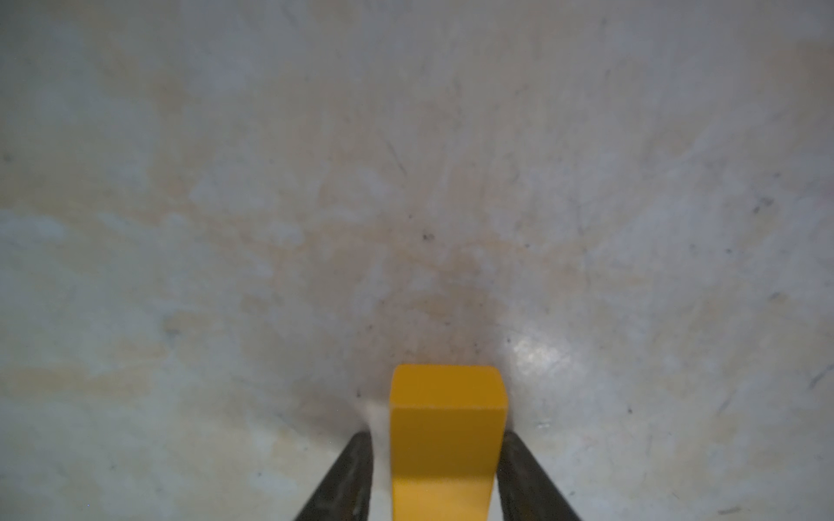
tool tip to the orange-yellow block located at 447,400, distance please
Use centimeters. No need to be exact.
~4 cm.
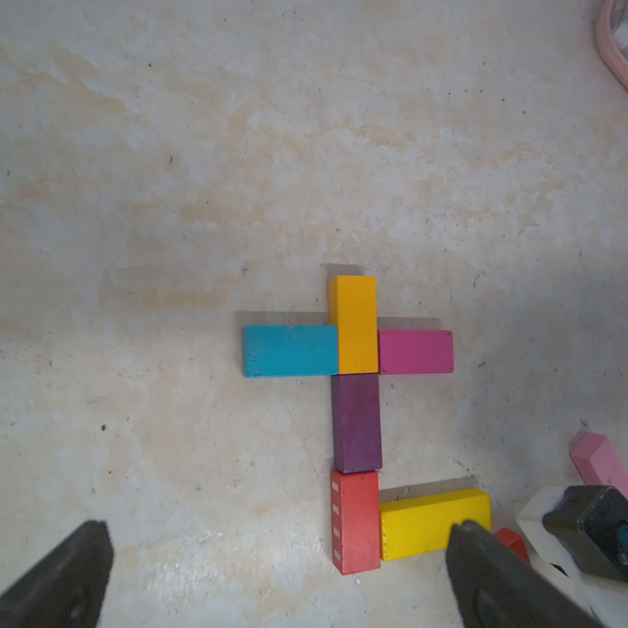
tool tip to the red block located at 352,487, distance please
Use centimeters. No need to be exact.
~14 cm.
